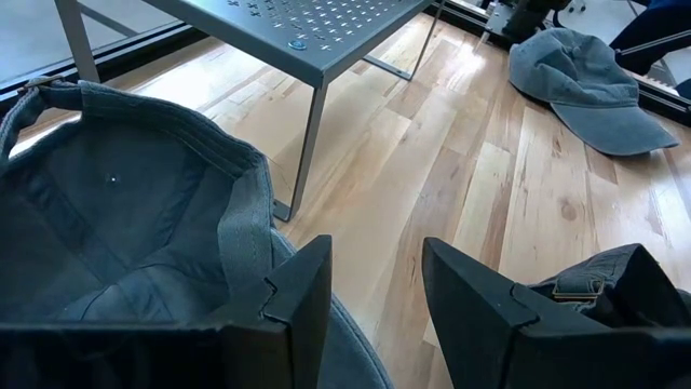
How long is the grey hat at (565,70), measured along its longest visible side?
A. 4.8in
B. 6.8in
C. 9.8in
C
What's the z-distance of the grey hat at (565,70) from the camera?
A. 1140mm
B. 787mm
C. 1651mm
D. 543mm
D
